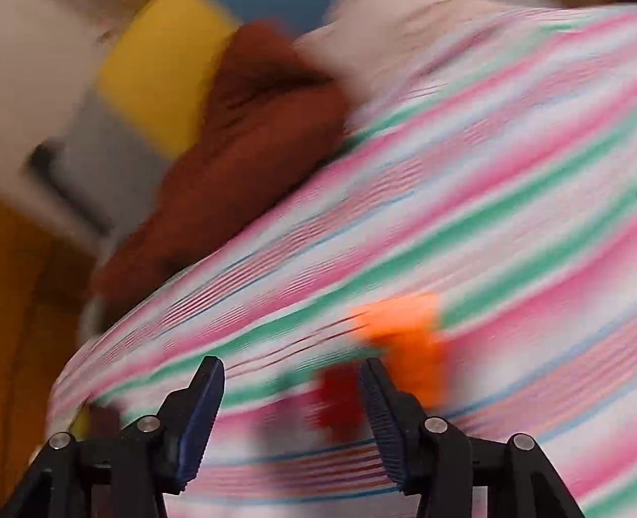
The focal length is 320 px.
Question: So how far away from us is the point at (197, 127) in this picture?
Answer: 497 millimeters

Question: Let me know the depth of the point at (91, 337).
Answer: 669 millimeters

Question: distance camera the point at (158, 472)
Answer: 55 millimeters

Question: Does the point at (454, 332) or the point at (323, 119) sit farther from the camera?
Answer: the point at (323, 119)

